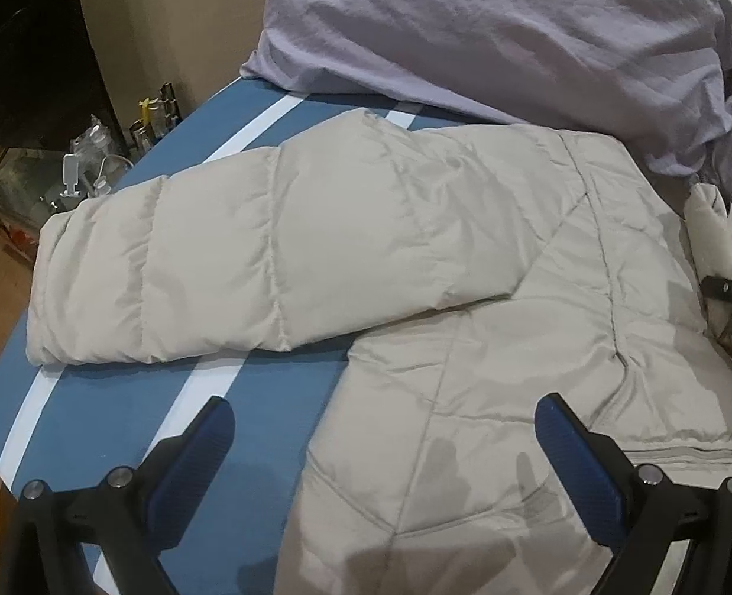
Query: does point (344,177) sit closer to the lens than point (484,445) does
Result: no
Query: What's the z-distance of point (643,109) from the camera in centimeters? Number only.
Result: 26.2
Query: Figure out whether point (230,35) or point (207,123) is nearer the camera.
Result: point (207,123)
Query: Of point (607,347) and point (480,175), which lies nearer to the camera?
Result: point (607,347)
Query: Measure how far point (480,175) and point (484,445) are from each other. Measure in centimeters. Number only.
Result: 18.1
